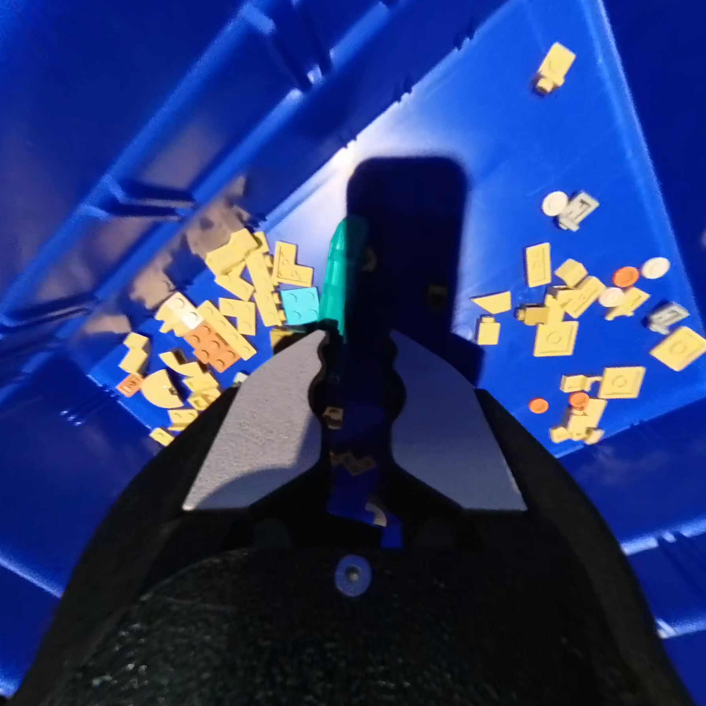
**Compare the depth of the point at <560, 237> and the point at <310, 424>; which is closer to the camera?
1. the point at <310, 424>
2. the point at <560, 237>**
1

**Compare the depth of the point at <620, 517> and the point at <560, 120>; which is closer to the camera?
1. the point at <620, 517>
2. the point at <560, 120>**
2

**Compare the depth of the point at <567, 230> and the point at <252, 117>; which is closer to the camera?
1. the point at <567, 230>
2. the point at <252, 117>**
2

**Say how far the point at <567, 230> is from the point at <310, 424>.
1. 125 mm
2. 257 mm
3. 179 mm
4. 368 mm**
1

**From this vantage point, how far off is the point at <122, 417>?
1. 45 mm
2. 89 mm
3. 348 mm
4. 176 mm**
4

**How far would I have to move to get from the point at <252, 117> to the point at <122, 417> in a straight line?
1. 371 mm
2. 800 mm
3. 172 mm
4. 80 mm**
3

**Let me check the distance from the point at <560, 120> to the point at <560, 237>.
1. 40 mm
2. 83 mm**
1

